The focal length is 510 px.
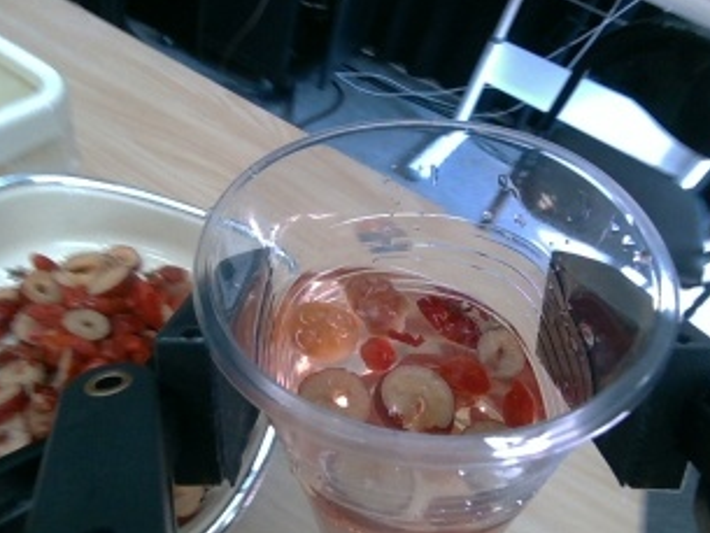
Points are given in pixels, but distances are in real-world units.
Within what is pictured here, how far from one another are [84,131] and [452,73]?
1.894 meters

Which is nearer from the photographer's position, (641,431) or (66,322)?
(641,431)

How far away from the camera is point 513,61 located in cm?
166.1

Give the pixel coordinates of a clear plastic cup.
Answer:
[434,336]

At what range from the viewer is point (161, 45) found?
165.2 cm

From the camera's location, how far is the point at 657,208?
3.314ft

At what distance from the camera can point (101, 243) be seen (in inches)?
8.60

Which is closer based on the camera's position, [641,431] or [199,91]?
[641,431]

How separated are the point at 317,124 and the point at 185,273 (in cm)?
160.2

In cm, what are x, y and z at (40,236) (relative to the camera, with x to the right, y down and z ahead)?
(-13.0, -1.3, 21.0)

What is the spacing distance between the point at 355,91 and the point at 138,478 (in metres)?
2.056

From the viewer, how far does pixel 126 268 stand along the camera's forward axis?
0.179 meters

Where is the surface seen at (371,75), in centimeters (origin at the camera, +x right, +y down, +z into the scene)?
(6.8, -79.4, 209.9)

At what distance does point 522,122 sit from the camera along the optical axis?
2007mm

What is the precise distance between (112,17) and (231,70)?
373 millimetres

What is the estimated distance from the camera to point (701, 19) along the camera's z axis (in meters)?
1.130

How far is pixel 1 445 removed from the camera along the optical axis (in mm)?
144

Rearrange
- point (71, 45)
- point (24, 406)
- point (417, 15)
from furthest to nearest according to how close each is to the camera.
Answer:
1. point (417, 15)
2. point (71, 45)
3. point (24, 406)
